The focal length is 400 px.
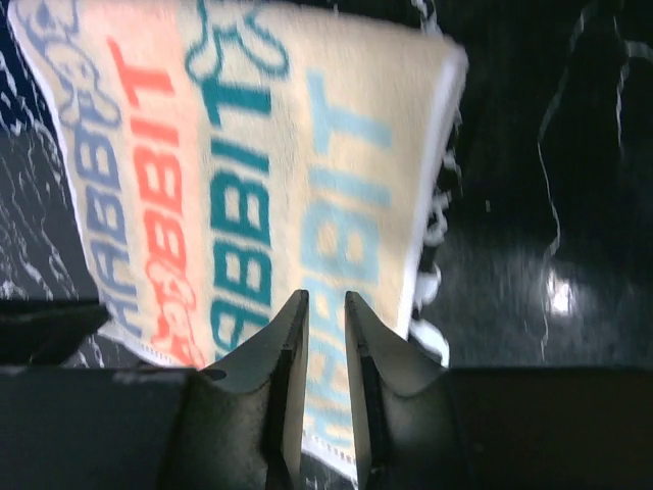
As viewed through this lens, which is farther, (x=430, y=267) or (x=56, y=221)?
(x=56, y=221)

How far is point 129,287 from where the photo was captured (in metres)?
0.292

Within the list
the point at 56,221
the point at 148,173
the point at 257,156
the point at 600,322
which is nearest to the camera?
the point at 600,322

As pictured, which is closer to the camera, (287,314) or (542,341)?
(287,314)

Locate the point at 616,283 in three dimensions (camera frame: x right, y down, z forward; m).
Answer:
(0.107, 0.013, 0.148)

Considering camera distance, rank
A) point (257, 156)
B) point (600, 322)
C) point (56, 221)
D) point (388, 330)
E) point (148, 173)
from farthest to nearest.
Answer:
1. point (56, 221)
2. point (148, 173)
3. point (257, 156)
4. point (600, 322)
5. point (388, 330)

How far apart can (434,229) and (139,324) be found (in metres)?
0.240

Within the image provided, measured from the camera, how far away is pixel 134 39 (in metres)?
0.203

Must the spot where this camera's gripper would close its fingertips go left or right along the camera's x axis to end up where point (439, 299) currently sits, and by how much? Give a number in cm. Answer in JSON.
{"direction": "right", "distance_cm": 5.2}

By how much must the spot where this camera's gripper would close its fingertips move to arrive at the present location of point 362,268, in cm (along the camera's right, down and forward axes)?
(1.7, -1.0, 3.7)

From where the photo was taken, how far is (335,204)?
18.1cm

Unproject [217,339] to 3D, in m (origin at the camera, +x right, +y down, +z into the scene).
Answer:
(-0.074, 0.059, 0.260)

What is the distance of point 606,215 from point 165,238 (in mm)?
230

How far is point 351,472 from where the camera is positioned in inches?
9.82

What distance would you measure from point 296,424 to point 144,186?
0.612 feet

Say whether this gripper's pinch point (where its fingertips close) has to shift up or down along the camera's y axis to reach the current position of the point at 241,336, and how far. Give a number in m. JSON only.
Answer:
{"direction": "down", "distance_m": 0.034}

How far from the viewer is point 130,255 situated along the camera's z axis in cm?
27.7

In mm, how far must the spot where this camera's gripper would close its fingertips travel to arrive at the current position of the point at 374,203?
49

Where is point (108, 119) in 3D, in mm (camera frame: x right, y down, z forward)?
(-132, -77, 236)

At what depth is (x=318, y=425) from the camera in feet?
0.798

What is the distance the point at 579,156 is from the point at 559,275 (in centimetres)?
4.6

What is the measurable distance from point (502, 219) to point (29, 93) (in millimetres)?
323

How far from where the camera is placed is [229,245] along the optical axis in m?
0.224

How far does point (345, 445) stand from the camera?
24.1 centimetres

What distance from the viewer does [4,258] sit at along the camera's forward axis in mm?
409

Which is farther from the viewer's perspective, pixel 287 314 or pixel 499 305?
pixel 499 305

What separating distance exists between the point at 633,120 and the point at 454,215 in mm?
67
